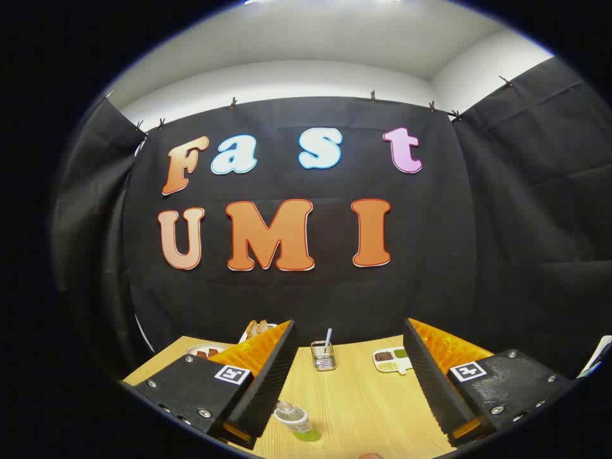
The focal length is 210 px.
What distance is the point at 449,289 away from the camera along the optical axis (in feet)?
2.29

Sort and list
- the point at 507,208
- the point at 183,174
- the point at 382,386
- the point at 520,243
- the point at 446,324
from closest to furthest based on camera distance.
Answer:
the point at 382,386 → the point at 520,243 → the point at 507,208 → the point at 446,324 → the point at 183,174

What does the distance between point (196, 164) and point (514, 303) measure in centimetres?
156.3

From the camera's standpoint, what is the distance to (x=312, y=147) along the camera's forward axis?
0.82 meters

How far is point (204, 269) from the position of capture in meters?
0.78

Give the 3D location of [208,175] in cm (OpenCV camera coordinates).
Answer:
(-44.3, -26.8, 82.6)

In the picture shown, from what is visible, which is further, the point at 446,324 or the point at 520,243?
the point at 446,324

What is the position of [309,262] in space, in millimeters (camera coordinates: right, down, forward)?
(10, 134, 744)

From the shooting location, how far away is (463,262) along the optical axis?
71.4cm

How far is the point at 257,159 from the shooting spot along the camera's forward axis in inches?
32.35

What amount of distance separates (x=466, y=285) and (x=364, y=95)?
133.3 centimetres

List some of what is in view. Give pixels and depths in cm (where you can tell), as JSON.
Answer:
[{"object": "bottle", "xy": [297, 422]}, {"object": "small divided dish", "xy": [392, 360], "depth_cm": 50.3}, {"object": "small wire holder", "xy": [323, 356]}, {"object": "wooden table", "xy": [357, 408]}]

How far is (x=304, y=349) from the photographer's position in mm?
685

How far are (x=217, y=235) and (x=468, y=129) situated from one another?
1404 mm

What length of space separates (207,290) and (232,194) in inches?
17.92

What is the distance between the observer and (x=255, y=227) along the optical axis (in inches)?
30.27

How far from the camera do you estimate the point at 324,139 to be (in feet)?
2.71

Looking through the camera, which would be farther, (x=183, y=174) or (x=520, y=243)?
(x=183, y=174)
